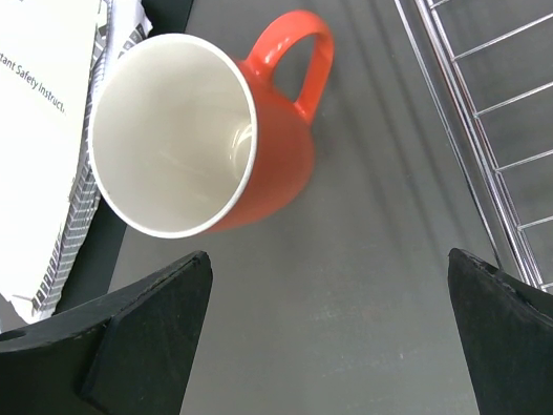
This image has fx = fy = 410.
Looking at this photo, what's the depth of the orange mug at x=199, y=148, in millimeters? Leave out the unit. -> 239
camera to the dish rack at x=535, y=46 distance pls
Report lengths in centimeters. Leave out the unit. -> 21.4
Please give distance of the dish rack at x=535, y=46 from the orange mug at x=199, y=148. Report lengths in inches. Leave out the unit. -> 7.6
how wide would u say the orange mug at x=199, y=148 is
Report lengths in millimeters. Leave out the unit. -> 76
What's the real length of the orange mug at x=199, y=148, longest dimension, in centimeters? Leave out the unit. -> 11.4
